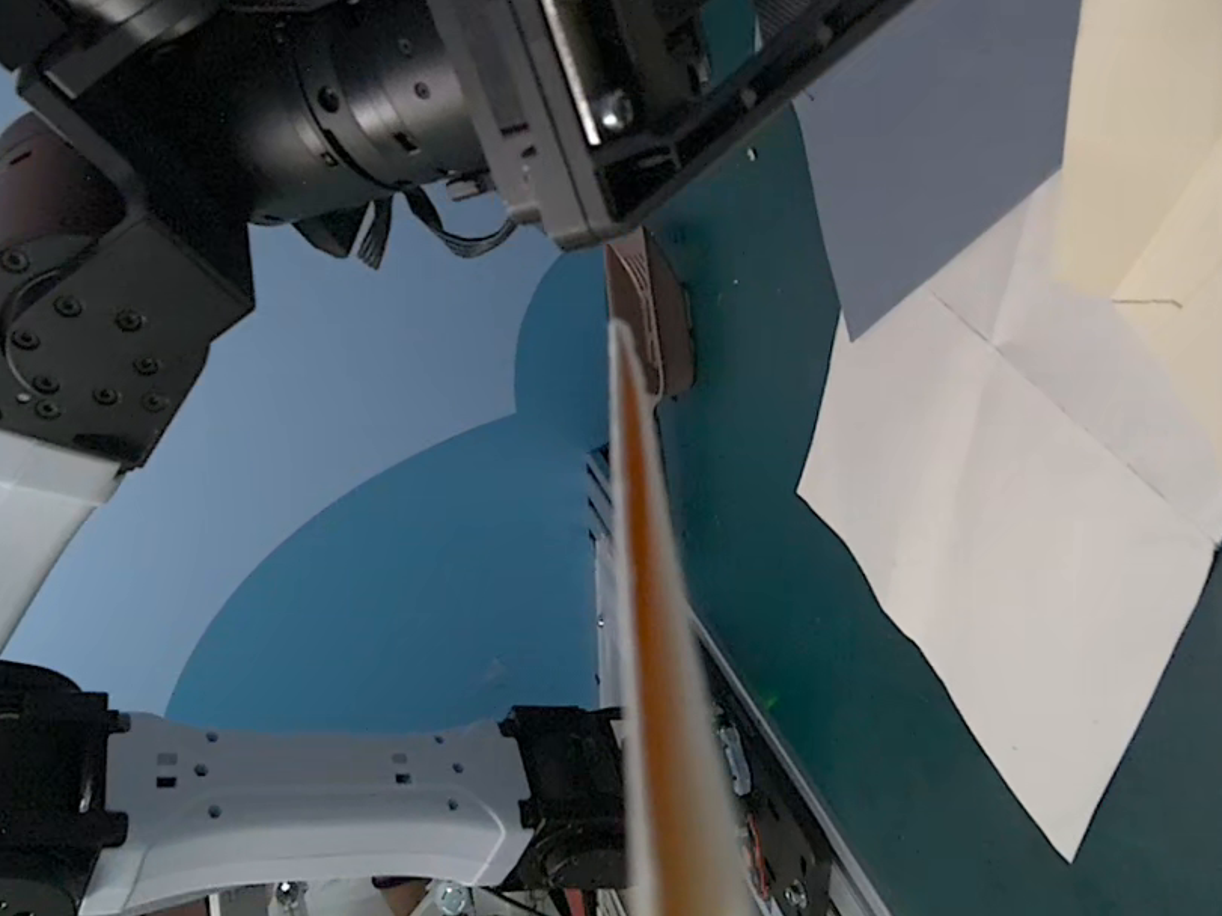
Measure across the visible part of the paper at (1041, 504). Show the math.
Physical size ~ 14.6 cm
Opposite edges: (900, 305), (1160, 671)
Apparent size = sqrt((1160 - 900)**2 + (671 - 305)**2) = 449 px
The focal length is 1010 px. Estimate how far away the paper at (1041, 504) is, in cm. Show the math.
Depth = focal length * physical size / apparent size = 1010 * 14.6 / 449 = 32.8 cm
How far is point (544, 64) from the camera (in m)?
0.190
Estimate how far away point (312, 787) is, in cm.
46.0
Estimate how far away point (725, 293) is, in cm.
52.8
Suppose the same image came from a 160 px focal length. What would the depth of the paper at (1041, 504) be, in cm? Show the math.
Depth = focal length * physical size / apparent size = 160 * 14.6 / 449 = 5.2 cm
